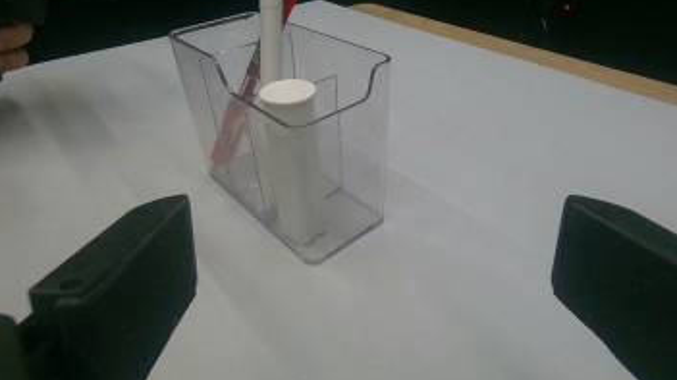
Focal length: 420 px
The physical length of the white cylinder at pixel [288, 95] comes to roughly 3.3 in.
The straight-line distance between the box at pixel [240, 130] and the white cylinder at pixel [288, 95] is 1.5 in.
